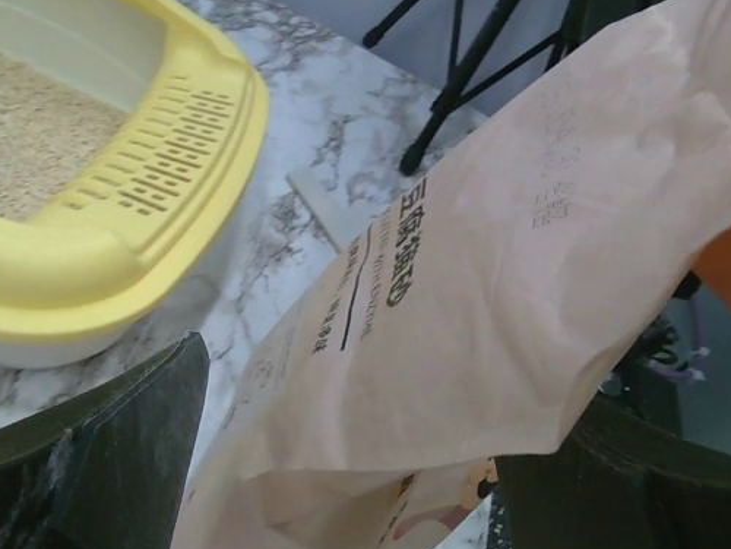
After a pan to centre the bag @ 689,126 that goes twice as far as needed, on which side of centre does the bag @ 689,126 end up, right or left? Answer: Left.
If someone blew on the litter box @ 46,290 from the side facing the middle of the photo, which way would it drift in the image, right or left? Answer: Left.
